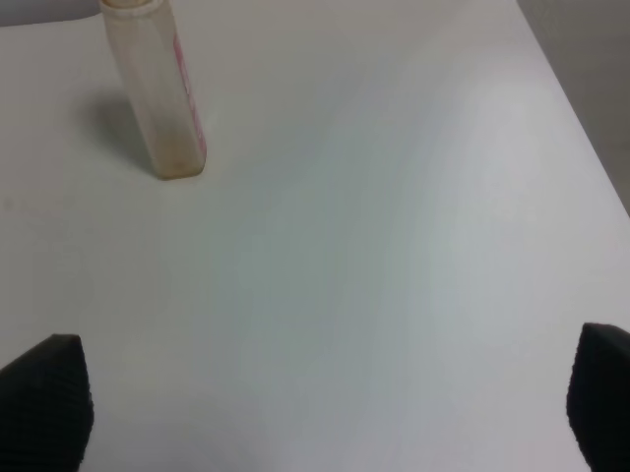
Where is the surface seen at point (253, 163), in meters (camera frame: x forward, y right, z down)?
(0.475, -0.048, -0.061)

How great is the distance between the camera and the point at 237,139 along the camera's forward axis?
494mm

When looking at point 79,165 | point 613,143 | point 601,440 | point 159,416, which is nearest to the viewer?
point 601,440

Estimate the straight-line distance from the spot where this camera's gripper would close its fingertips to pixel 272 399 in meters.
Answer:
0.242

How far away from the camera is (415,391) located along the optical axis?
1.152ft

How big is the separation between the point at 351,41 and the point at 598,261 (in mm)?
309

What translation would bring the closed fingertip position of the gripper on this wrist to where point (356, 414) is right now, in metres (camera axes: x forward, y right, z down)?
(0.224, 0.021, 0.070)

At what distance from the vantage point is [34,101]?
0.530m

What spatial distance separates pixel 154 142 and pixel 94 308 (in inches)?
4.91

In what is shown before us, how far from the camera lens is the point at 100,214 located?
1.459ft

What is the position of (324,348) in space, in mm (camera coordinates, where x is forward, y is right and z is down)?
(370, 7, 68)

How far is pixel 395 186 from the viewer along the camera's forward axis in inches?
17.92

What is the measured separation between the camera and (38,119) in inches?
20.25

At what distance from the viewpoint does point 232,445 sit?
33.5 cm

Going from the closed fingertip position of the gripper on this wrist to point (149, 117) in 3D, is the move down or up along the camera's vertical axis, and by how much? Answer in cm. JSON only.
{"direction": "up", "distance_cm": 11.5}

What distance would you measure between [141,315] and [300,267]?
0.360 ft

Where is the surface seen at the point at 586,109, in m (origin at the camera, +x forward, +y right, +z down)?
(1.347, 0.615, -0.293)

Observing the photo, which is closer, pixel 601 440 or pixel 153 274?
pixel 601 440

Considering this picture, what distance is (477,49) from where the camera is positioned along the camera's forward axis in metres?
0.561

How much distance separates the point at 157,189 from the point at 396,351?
223 mm

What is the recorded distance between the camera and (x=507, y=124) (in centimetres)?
49.5

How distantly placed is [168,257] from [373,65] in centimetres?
27.0

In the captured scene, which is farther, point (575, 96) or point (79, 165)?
point (575, 96)

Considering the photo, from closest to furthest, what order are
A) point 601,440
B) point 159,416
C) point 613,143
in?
point 601,440, point 159,416, point 613,143

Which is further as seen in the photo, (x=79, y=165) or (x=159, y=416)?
(x=79, y=165)

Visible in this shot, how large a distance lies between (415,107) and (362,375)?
0.255 m

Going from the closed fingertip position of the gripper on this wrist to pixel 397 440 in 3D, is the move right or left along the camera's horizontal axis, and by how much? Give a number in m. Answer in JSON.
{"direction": "right", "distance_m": 0.043}
